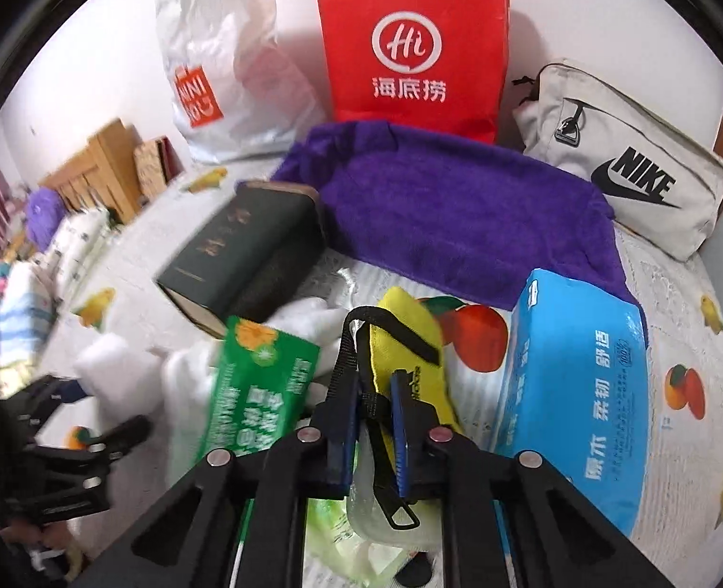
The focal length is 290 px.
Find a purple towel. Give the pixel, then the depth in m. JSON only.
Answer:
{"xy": [454, 209], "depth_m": 0.269}

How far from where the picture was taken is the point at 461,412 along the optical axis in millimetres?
162

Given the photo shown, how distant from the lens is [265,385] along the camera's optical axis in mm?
140

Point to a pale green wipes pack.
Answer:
(340, 536)

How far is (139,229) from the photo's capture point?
32.8 centimetres

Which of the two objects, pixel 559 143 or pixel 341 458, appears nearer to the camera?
pixel 341 458

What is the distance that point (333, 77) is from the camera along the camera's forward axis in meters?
0.318

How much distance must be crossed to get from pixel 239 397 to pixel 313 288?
11.3 cm

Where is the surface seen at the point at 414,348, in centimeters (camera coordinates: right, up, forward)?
(2.8, -2.9, 15.0)

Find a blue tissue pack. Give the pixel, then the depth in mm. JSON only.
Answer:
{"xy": [577, 389], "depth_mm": 103}

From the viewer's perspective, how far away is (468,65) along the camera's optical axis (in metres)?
0.242

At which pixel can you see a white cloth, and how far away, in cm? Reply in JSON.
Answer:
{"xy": [188, 375], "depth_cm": 14.7}

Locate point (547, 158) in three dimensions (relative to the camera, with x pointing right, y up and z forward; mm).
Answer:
(227, 171, 278)

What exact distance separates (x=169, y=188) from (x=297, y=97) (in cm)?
25.6

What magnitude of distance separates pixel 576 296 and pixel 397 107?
1.048ft

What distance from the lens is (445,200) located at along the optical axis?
0.279 meters

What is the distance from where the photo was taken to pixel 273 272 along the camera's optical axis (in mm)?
189

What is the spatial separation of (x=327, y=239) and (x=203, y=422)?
0.170 m

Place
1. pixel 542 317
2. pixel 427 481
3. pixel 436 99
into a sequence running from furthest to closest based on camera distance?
pixel 436 99, pixel 542 317, pixel 427 481

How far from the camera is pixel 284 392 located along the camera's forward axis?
142 millimetres

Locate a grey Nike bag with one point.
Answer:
[625, 166]

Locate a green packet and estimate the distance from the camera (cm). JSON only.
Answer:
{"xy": [260, 389], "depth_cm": 13.9}

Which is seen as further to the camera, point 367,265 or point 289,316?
point 367,265
